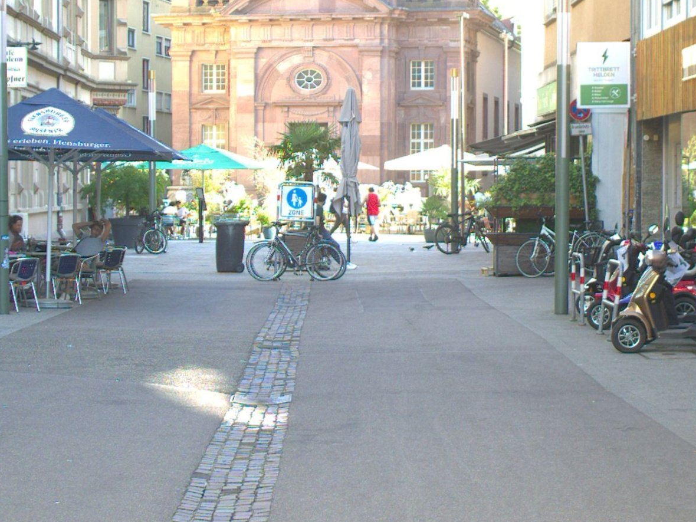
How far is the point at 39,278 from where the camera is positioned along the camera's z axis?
1059 inches

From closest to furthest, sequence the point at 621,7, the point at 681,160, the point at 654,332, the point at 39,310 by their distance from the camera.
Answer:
the point at 654,332 → the point at 39,310 → the point at 681,160 → the point at 621,7

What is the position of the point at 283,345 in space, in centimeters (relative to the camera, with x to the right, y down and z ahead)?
(-69, 90, 2163)

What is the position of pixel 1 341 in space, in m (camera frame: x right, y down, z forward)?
(-3.72, 0.86, 21.62)

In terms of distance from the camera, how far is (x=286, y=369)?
1924 centimetres

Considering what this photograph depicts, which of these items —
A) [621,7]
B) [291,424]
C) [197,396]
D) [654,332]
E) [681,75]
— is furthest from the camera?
[621,7]

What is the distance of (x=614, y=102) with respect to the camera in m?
31.3

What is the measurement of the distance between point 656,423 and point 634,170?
2279 cm

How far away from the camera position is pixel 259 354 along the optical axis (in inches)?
812

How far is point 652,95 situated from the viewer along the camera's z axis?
103 ft

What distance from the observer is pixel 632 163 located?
3699cm

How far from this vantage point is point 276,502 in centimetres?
1080

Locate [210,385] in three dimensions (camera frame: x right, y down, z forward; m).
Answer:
(-1.19, 1.07, 17.48)

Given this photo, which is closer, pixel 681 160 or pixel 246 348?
pixel 246 348

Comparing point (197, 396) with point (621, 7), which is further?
point (621, 7)

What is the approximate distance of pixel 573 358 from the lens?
19.7 m

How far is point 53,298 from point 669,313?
11020mm

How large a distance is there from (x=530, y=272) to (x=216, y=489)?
87.0 feet

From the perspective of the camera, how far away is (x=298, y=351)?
21072mm

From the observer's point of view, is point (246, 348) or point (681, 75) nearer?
point (246, 348)

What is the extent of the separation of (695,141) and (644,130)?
598 centimetres

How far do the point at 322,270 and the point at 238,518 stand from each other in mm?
26559

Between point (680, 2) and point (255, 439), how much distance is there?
16909mm
